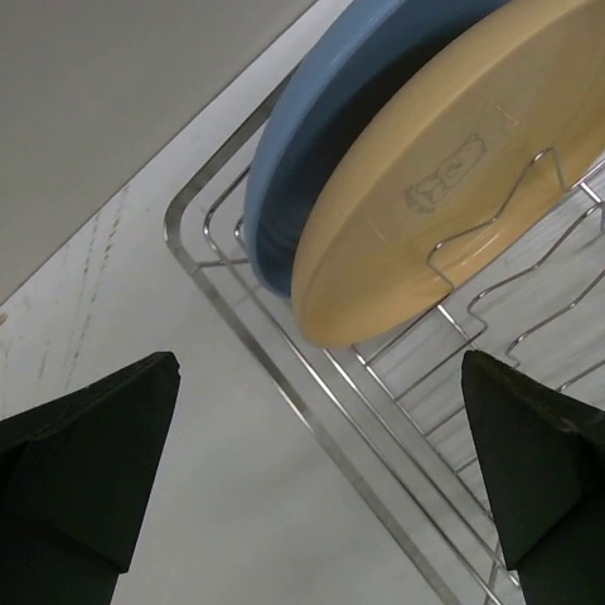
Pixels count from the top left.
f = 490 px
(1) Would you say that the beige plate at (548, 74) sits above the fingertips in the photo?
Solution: Yes.
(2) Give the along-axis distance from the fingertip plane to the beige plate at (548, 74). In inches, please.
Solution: Around 4.1 in forward.
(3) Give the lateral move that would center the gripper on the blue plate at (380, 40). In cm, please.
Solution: Estimate: 1.9 cm to the right.
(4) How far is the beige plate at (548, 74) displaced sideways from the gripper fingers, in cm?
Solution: Looks like 8.7 cm to the right.
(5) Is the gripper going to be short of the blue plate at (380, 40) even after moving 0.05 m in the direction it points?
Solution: yes
